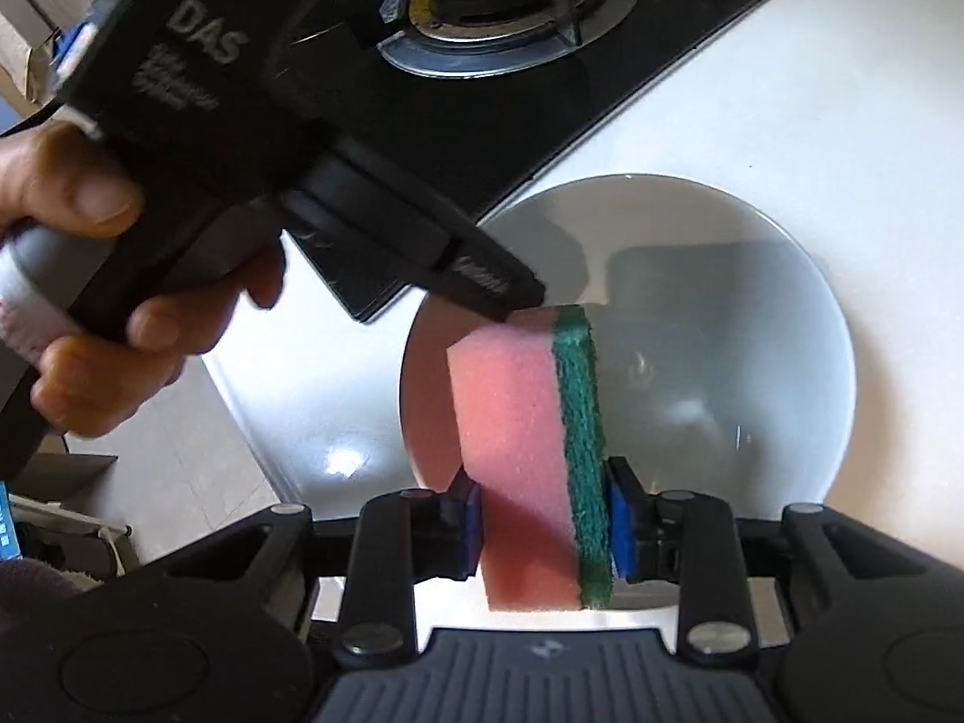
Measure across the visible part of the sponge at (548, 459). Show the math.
Real size ≈ 2.8 cm
Endpoints: (465, 468), (602, 454)
Apparent size = sqrt((602 - 465)^2 + (468 - 454)^2) = 138 px
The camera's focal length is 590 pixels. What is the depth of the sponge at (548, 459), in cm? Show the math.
Depth = focal length * real size / apparent size = 590 * 2.8 / 138 = 12.0 cm
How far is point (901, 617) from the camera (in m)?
0.053
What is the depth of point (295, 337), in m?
0.313
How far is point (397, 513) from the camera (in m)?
0.089
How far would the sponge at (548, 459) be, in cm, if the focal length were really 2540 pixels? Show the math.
Depth = focal length * real size / apparent size = 2540 * 2.8 / 138 = 51.5 cm
